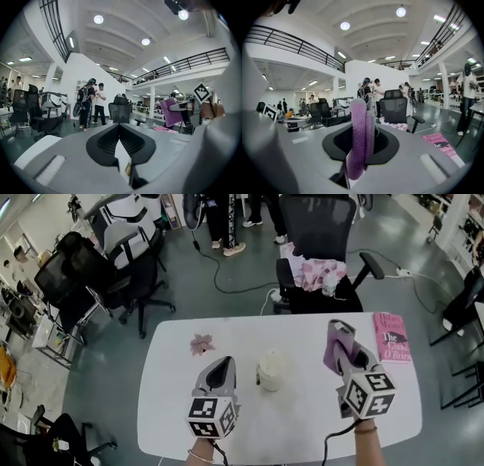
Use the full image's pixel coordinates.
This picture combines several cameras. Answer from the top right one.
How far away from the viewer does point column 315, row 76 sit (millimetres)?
Roughly 3030 millimetres.
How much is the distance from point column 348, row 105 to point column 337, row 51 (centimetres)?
Roughly 534.1 centimetres.
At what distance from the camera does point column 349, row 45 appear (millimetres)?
Roughly 4581 millimetres.
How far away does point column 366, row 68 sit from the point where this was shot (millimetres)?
Roughly 3293 millimetres.
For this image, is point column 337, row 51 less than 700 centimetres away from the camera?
Yes.
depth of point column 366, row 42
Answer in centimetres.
Roughly 438.2 centimetres.
